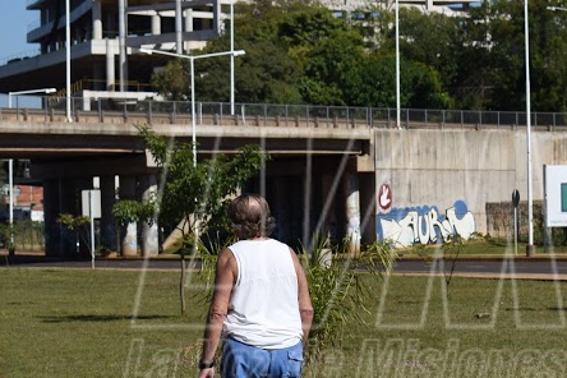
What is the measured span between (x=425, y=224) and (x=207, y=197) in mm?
47797

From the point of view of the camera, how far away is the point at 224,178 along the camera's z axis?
31.4 m

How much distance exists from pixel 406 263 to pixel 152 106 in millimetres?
21873

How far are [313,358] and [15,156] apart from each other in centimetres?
6176

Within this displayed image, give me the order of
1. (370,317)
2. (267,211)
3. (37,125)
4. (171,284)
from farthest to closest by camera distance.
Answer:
1. (37,125)
2. (171,284)
3. (370,317)
4. (267,211)

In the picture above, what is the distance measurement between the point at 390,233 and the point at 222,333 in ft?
216

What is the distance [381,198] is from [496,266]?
21.9 meters

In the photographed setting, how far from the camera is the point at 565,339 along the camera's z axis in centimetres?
2469

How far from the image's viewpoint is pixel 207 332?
30.7ft

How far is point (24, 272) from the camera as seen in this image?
59429 millimetres

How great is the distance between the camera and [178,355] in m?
22.5

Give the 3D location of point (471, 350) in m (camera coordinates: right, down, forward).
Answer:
(2.84, 2.44, 22.94)

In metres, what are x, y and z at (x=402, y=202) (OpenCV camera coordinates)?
(6.13, 0.69, 78.55)

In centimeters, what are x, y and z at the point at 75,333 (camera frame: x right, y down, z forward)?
(-373, 261, 2762)

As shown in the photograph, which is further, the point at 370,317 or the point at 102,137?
the point at 102,137

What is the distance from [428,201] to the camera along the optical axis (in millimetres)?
78873

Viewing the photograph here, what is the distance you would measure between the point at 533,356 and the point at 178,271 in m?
35.4

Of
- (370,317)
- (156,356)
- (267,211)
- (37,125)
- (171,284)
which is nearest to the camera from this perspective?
(267,211)

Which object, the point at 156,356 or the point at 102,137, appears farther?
the point at 102,137

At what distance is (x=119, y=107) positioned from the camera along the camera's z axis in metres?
79.7

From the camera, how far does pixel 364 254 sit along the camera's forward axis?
1505 centimetres

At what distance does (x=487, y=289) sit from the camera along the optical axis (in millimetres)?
39679

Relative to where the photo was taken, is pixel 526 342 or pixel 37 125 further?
pixel 37 125
